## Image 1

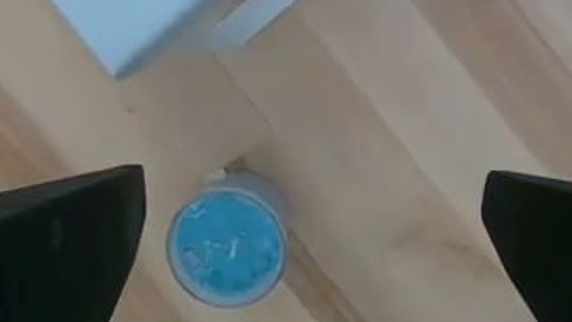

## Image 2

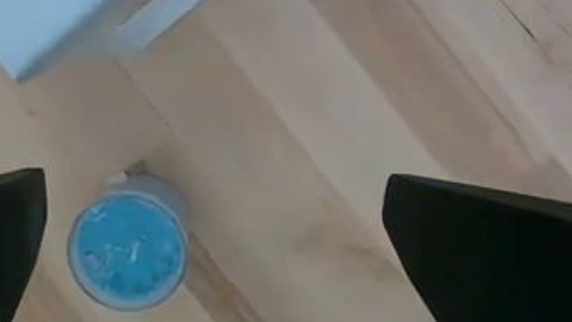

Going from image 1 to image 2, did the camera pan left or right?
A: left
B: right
B
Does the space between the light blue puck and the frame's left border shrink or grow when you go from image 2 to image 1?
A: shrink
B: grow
B
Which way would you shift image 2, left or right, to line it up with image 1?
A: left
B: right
B
